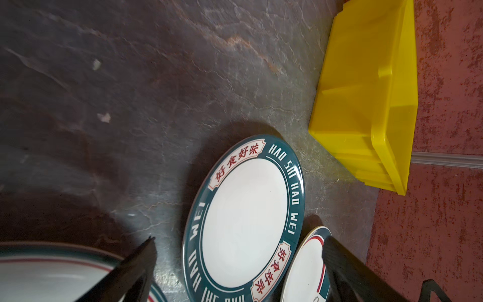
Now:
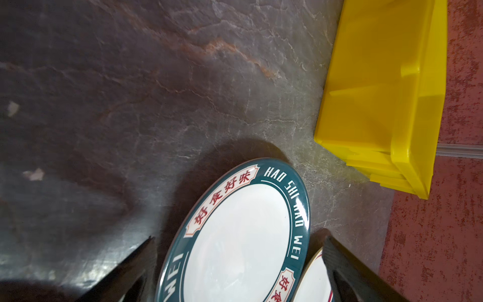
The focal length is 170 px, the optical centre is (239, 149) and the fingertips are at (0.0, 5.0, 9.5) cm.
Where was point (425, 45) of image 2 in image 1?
[395, 54]
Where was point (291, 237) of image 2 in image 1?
[288, 214]
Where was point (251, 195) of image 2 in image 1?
[258, 168]
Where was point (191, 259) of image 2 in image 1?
[210, 211]
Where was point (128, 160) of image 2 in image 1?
[168, 119]
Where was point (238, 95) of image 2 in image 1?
[249, 82]
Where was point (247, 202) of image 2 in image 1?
[254, 174]
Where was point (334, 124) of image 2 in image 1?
[325, 117]
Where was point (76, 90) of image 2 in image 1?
[137, 58]
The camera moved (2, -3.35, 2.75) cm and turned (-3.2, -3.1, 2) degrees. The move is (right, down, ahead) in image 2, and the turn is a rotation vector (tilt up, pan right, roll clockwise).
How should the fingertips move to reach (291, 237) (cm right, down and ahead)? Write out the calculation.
Match in image 1: (288, 214)
Lens distortion: small
Corrected for the turn = (288, 214) rotated by (3.2, 3.1, -2) degrees = (299, 202)
Disparity in y = 202 - 237 = -35 px
Pixels from centre = 202 - 149 = 53 px
Depth = (focal length · move down - pixels from centre · move ahead) / disparity = (170 · (-3.35) - 53 · 2.75) / (-35) = (-569.5 - 145.75) / (-35) = -715.25 / (-35) = 20.4 cm
Right of the camera ≈ 6.2 cm
Down from the camera ≈ 10.0 cm
Offset = (right, down, depth) - fingertips = (6.2, 10.0, 20.4) - (0.0, 5.0, 9.5) = (6.2, 5.0, 10.9) cm
If I closed now, would that point be between the fingertips? no
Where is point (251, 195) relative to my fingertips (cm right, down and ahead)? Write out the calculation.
Match in image 1: (258, 168)
Lens distortion: small
Corrected for the turn = (258, 168) rotated by (3.2, 3.1, -2) degrees = (268, 158)
Disparity in y = 158 - 195 = -37 px
Pixels from centre = 158 - 149 = 9 px
Depth = (focal length · move down - pixels from centre · move ahead) / disparity = (170 · (-3.35) - 9 · 2.75) / (-37) = (-569.5 - 24.75) / (-37) = -594.25 / (-37) = 16.1 cm
Right of the camera ≈ 1.2 cm
Down from the camera ≈ 4.0 cm
Offset = (right, down, depth) - fingertips = (1.2, 4.0, 16.1) - (0.0, 5.0, 9.5) = (1.2, -1.0, 6.6) cm
If I closed now, would that point be between the fingertips? no
